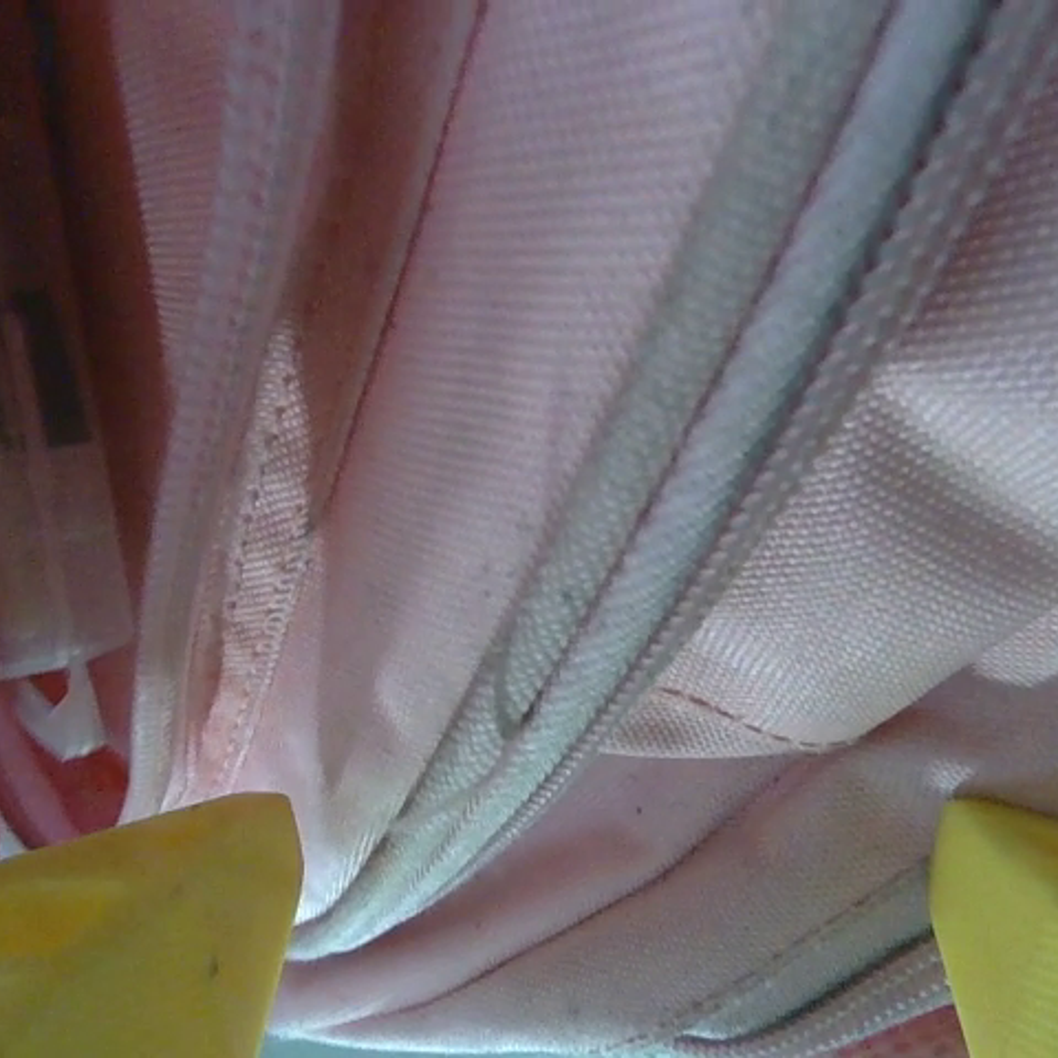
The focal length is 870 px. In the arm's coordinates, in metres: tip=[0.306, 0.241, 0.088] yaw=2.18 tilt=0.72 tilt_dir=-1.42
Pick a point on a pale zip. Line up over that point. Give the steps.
Pale zip: pixel (741, 441)
Where the gripper would land: (666, 806)
Error right in the picture ~ 0.020 m
Error up in the picture ~ 0.045 m
Picture right, in the arm's axes = (cos(yaw), sin(yaw)) = (cos(2.18), sin(2.18)) = (-0.572, 0.820)
Picture up, in the arm's axes = (-sin(yaw), cos(yaw)) = (-0.820, -0.572)
Move = error right * picture right + error up * picture up = 0.020 * (-0.572, 0.820) + 0.045 * (-0.820, -0.572) = (-0.048, -0.009) m
Goal = tip + move = (0.306, 0.241) + (-0.048, -0.009) = (0.258, 0.232) m
Distance to move = sqrt((-0.048)**2 + (-0.009)**2) = 0.049 m
Lined up to begin with (within 0.02 m)? 0.049 >= 0.02, so no
